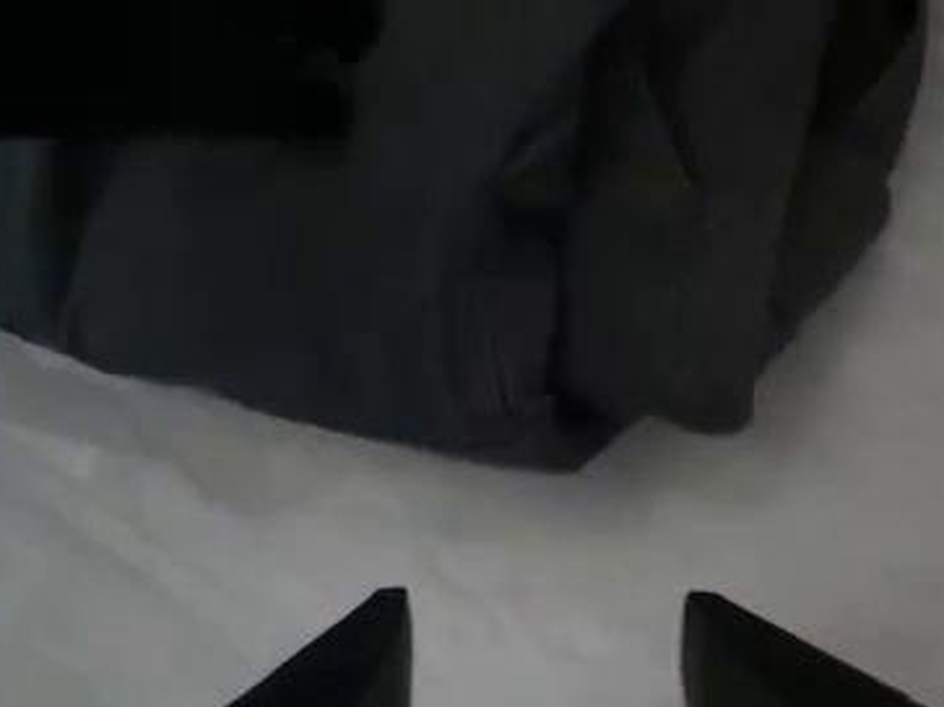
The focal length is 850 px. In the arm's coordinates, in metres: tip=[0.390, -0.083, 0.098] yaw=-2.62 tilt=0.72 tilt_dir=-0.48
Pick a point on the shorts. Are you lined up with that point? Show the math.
Shorts: pixel (490, 261)
Where the gripper would land if lowered vertically: (703, 641)
Error right in the picture ≈ -0.029 m
Error up in the picture ≈ 0.078 m
Picture right, in the arm's axes = (cos(yaw), sin(yaw)) = (cos(-2.62), sin(-2.62)) = (-0.867, -0.498)
Picture up, in the arm's axes = (-sin(yaw), cos(yaw)) = (0.498, -0.867)
Move = error right × picture right + error up × picture up = -0.029 × (-0.867, -0.498) + 0.078 × (0.498, -0.867) = (0.064, -0.053) m
Goal = tip + move = (0.390, -0.083) + (0.064, -0.053) = (0.454, -0.136) m
Distance to move = √(0.064² + (-0.053)²) = 0.083 m
Lined up (within 0.02 m)? 0.083 ≥ 0.02, so no
